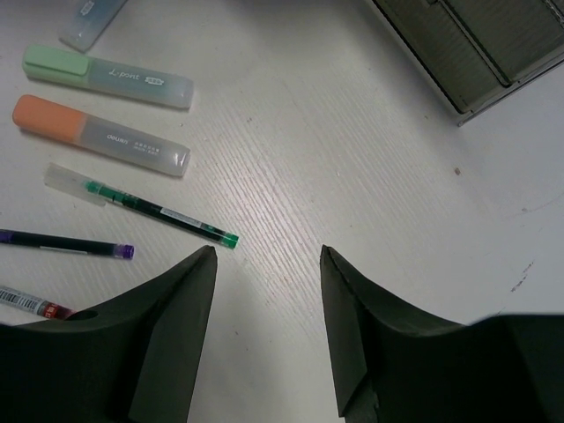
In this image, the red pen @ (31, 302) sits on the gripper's left.
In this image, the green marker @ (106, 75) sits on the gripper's left.
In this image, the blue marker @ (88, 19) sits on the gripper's left.
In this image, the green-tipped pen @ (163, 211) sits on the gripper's left.
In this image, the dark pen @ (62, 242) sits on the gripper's left.
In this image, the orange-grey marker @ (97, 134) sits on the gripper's left.
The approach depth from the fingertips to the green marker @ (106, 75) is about one hundred fifty-four millimetres.
